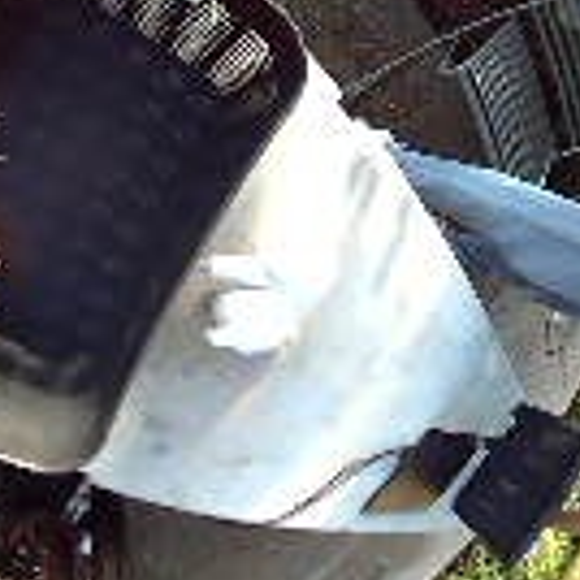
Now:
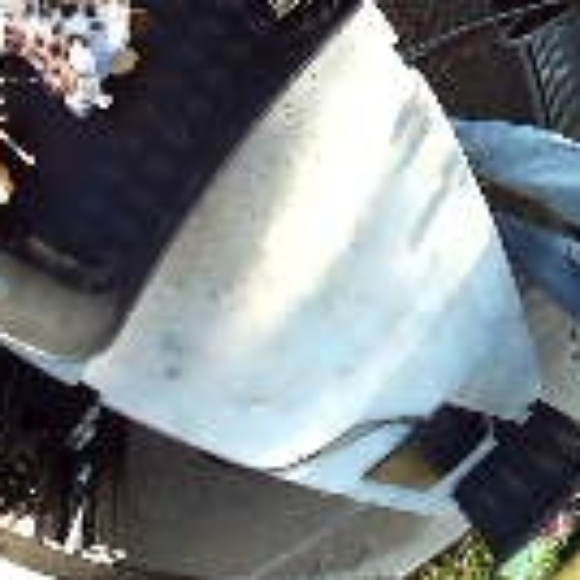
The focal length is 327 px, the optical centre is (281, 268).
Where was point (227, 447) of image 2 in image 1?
[224, 508]
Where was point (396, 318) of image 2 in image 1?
[370, 362]
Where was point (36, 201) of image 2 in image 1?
[2, 308]
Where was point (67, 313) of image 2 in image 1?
[52, 422]
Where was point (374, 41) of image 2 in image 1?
[318, 103]
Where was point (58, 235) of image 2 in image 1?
[30, 339]
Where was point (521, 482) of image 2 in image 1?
[517, 486]
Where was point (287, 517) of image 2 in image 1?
[294, 555]
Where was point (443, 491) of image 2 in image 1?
[443, 508]
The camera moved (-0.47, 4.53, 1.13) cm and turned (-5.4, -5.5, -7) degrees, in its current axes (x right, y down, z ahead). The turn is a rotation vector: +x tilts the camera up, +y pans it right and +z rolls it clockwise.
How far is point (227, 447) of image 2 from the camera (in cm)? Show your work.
Same point in image 1: (224, 508)
Lens distortion: too large to triangulate
Estimated depth ≈ 48.4 cm
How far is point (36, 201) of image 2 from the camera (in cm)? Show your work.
Same point in image 1: (2, 308)
Lens distortion: too large to triangulate
Estimated depth ≈ 26.9 cm
